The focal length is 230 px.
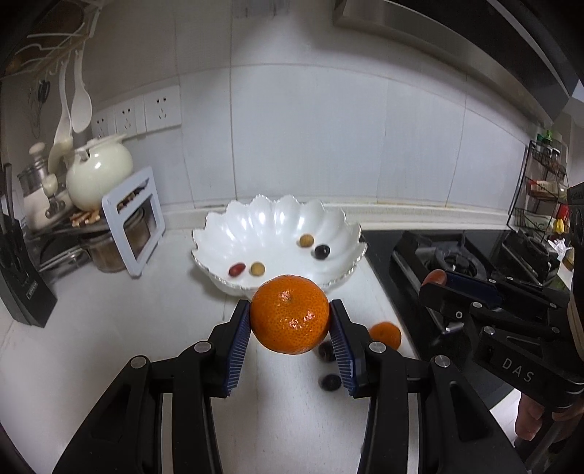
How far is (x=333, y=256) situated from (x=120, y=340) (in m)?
0.384

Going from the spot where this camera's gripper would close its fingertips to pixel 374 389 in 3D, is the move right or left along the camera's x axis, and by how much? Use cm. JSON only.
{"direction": "right", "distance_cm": 2.9}

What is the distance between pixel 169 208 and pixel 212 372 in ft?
1.683

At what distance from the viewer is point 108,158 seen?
0.283 m

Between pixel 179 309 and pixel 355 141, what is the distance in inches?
18.58

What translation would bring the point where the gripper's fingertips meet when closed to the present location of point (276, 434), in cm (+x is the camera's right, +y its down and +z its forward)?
(-1.3, 15.8, 4.2)

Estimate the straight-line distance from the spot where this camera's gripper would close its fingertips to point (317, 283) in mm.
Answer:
225

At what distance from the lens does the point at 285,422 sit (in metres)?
0.184

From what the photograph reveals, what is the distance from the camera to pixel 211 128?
0.394m

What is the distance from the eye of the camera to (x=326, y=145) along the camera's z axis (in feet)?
1.444

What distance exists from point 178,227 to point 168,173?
5.31 inches

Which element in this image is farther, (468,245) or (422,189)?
(422,189)

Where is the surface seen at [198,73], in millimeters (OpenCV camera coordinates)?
(-180, -346, 318)

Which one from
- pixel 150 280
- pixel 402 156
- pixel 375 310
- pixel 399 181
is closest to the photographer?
pixel 375 310

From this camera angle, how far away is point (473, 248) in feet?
1.214

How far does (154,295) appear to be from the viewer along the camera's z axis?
32.5 centimetres

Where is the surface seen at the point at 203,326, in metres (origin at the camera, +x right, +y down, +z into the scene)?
(-0.120, 0.111, 0.285)

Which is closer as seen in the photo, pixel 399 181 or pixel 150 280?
pixel 150 280

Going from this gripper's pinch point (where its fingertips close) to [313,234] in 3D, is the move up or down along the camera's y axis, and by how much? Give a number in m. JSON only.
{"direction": "up", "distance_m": 0.061}

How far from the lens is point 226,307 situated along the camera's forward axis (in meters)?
0.317

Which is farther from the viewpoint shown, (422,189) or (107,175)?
(422,189)

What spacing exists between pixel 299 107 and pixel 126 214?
38.4cm

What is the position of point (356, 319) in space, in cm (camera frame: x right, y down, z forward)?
(9.7, 10.4, 30.2)

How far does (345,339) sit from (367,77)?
0.498 m

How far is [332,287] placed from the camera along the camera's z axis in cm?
28.5

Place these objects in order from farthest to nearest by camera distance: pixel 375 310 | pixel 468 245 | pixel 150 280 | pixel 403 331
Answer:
pixel 468 245 > pixel 150 280 > pixel 375 310 > pixel 403 331

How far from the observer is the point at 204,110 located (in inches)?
14.53
